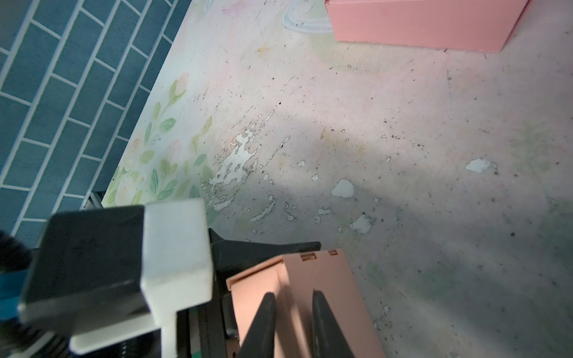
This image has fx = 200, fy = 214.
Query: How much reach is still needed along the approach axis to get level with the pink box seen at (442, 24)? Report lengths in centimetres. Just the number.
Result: 13.7
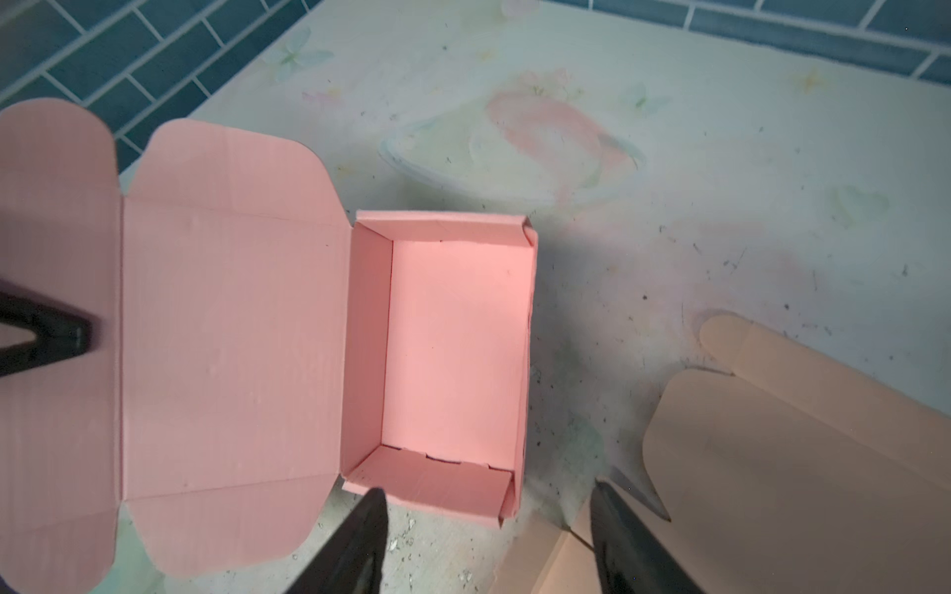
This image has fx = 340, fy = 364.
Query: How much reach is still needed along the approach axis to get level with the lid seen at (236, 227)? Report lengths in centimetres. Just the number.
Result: 11.3
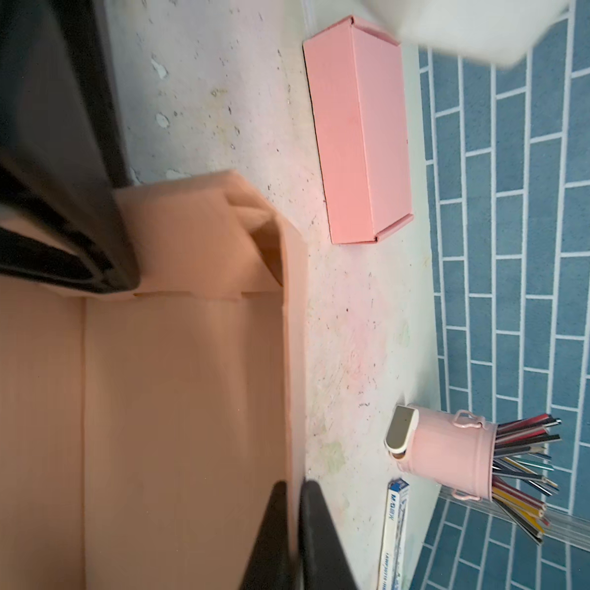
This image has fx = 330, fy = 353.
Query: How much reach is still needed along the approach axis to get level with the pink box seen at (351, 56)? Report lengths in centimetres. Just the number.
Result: 23.6
